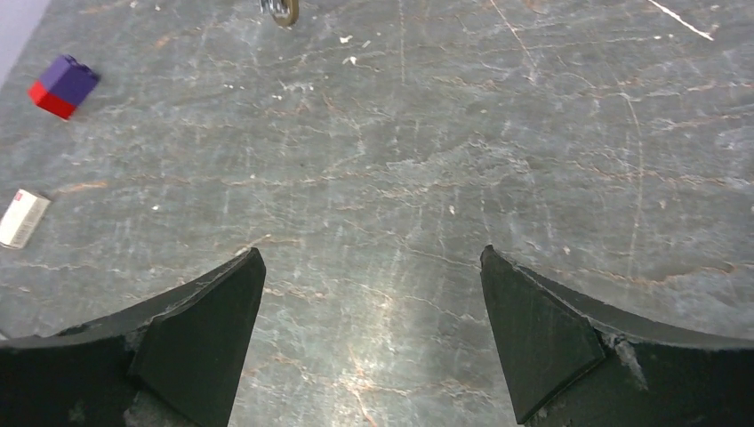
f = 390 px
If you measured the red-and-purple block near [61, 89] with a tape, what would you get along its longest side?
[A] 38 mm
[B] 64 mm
B
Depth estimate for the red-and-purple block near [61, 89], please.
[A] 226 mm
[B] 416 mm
B
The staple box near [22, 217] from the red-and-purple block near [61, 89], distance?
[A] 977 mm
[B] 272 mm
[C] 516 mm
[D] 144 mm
D
